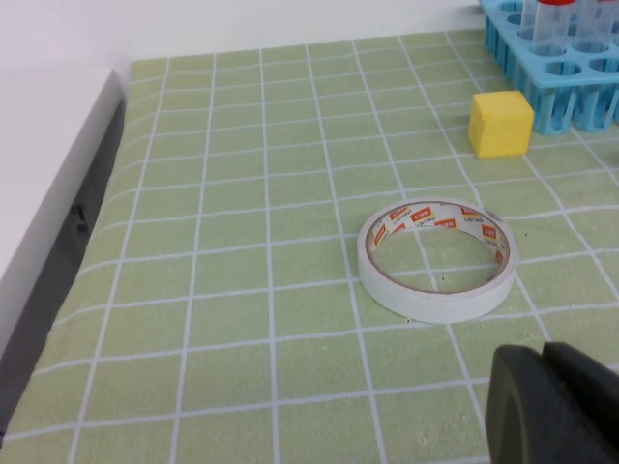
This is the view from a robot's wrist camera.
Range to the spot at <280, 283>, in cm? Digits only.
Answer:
37.5
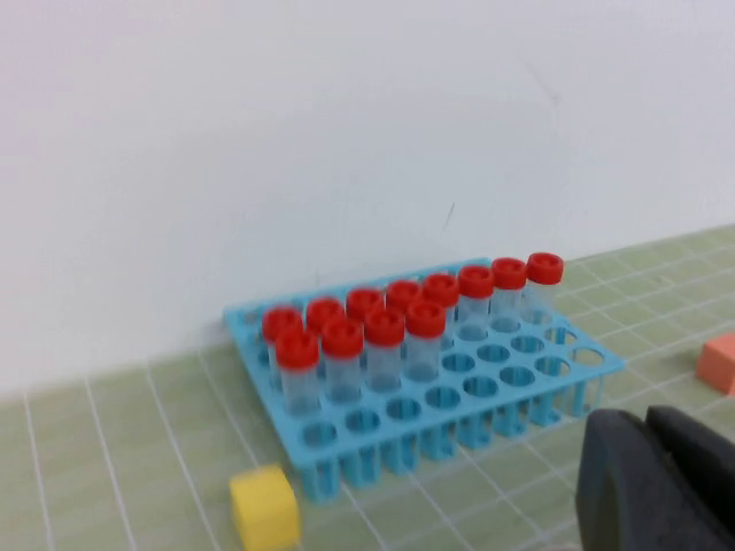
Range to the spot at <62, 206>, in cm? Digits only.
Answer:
58.3
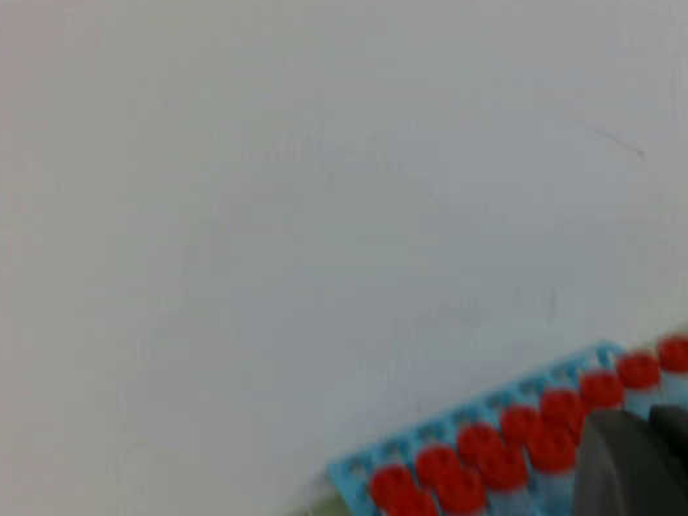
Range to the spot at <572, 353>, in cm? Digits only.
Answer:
77.4
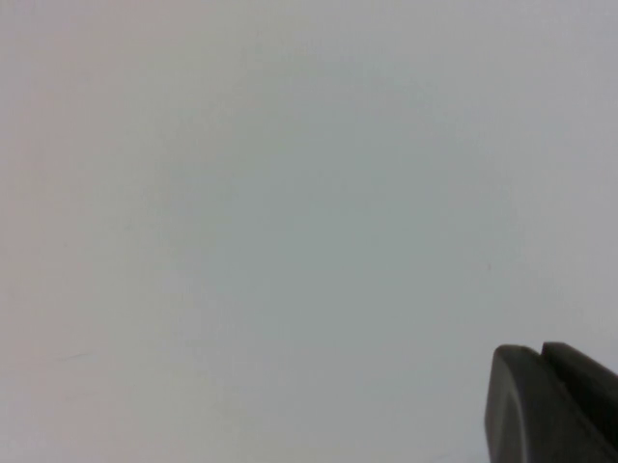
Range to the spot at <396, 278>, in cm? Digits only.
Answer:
63.6
